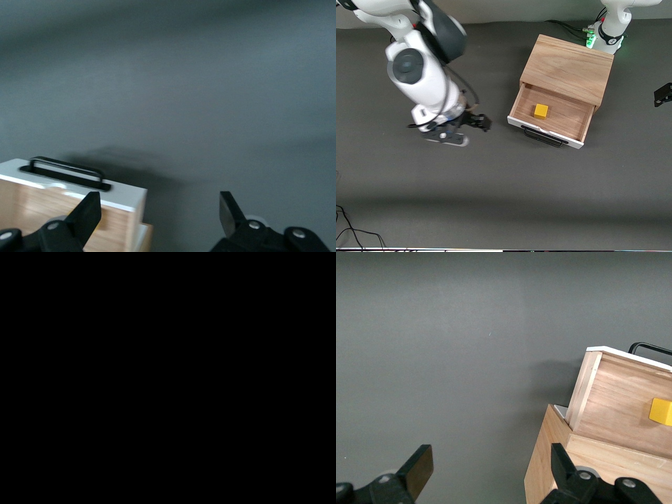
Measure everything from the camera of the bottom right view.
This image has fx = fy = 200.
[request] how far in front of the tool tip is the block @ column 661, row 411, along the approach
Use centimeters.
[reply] 27.0 cm in the pointing direction.
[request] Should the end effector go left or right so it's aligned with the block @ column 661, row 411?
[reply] Right!
